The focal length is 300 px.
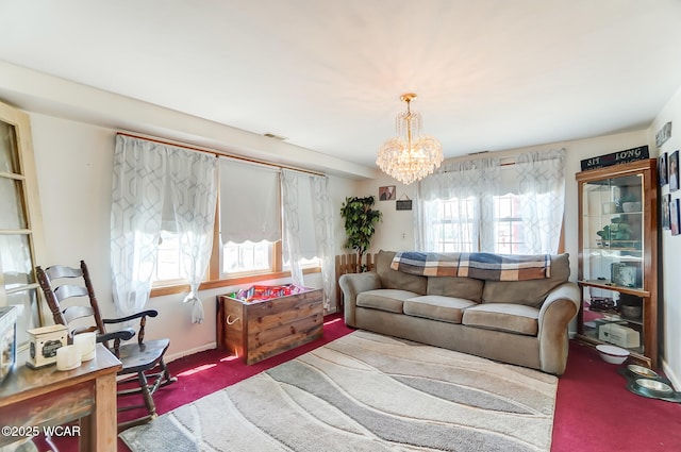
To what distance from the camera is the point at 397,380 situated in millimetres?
2531

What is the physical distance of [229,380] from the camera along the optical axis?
8.46 feet

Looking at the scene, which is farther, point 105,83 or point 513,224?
point 513,224

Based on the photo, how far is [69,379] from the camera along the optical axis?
1174 millimetres

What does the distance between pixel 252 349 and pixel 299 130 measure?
223 centimetres

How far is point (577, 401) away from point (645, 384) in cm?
68

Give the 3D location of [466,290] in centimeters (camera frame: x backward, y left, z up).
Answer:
(-361, -149, -77)

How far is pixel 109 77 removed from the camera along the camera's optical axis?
6.70 ft

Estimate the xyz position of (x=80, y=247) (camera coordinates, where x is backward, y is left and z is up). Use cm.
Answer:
(-248, 212, -17)

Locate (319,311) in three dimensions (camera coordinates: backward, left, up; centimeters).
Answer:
(-362, 25, -101)

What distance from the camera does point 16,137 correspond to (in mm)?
2064

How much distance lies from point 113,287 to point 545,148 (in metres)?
4.81

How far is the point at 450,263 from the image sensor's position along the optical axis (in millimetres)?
3803

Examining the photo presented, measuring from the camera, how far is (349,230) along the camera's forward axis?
4906mm

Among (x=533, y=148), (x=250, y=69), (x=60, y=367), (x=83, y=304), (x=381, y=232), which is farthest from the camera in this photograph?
(x=381, y=232)

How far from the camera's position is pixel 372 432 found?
6.17 ft

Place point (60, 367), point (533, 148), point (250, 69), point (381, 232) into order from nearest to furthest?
1. point (60, 367)
2. point (250, 69)
3. point (533, 148)
4. point (381, 232)

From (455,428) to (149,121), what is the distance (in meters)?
3.17

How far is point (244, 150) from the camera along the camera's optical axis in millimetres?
3293

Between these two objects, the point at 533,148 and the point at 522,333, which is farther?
the point at 533,148

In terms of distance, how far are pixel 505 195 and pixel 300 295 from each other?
114 inches

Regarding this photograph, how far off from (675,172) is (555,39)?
5.36 feet

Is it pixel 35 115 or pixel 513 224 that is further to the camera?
pixel 513 224
